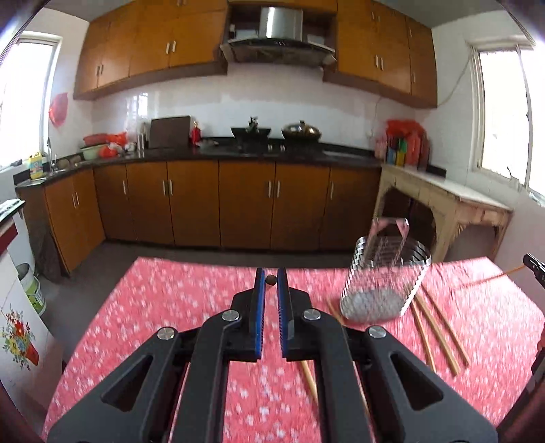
[request] Which is the far one, the surface at 226,59 or the surface at 313,74?
[reply] The surface at 313,74.
[request] Estimate the real-world distance between the surface at 215,169 and the surface at 345,267. Report lengths in m.
[reply] Roughly 1.17 m.
[request] Can you tell me which is farther away, the surface at 363,104 or the surface at 370,67?
[reply] The surface at 363,104.
[request] Looking at this photo, what's the depth of the surface at 197,111 (m)?
[reply] Roughly 1.64 m.
[request] i need the depth for the surface at 345,267
Report lengths in m.
[reply] Roughly 1.50 m.
[request] How much distance separates the camera from the surface at 215,169 (m)?
[reply] Roughly 1.33 m.
[request] Give me the direct distance from the surface at 313,74 to the surface at 363,104. Report lengths in m.
[reply] Roughly 0.56 m.
